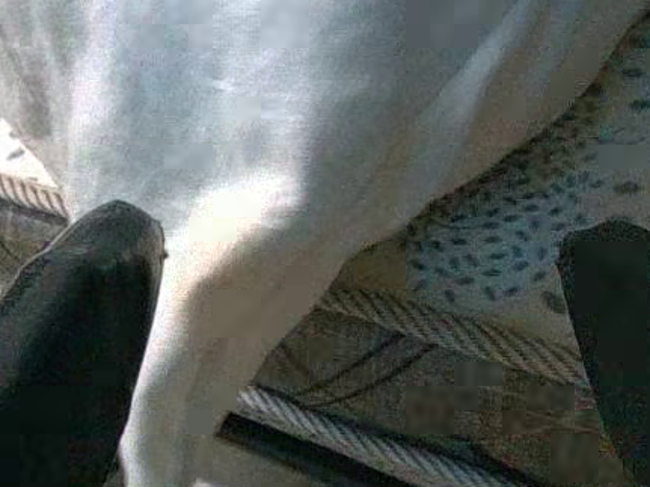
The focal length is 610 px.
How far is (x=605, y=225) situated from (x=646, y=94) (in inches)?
5.32

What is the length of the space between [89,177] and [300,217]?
57mm

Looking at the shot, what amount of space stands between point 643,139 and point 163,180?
15.5 centimetres

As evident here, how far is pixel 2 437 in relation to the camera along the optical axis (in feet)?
0.193

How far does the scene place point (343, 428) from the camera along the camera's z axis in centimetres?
23.7

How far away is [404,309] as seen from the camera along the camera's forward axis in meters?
0.191

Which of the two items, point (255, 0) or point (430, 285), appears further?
point (430, 285)

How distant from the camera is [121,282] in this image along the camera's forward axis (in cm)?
8.0

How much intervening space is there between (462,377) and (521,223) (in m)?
0.050

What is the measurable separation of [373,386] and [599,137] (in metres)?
0.112

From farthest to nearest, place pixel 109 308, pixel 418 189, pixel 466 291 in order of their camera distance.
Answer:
1. pixel 466 291
2. pixel 418 189
3. pixel 109 308

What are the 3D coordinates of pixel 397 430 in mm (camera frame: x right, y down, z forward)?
(26, 66, 222)

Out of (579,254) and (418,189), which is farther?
(418,189)

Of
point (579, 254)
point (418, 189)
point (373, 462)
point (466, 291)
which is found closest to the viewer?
point (579, 254)

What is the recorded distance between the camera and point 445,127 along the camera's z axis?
117 millimetres

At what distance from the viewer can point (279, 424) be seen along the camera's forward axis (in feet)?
0.812

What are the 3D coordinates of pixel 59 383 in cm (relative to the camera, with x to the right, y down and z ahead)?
(-2.9, 1.5, 6.7)

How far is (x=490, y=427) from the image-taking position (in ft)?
0.648

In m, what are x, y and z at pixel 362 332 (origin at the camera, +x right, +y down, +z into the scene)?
(0.012, 0.028, 0.199)

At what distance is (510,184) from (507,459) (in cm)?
8.9

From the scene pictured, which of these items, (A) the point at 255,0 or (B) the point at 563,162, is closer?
(A) the point at 255,0

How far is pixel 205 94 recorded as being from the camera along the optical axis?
0.379ft

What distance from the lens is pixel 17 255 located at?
0.867 feet
